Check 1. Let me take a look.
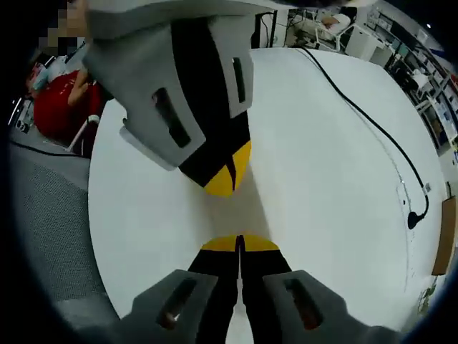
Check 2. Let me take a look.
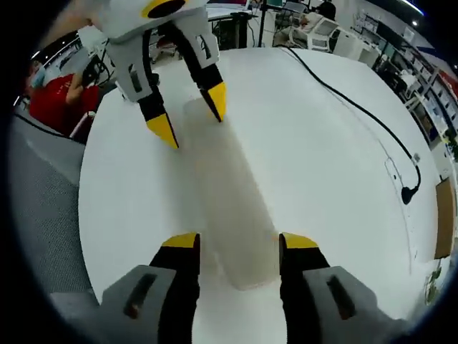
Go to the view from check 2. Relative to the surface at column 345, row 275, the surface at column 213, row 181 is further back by 5.1 inches.
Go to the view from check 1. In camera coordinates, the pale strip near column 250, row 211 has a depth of 6.7 inches.
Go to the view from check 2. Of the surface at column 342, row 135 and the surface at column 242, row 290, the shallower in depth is the surface at column 242, row 290.
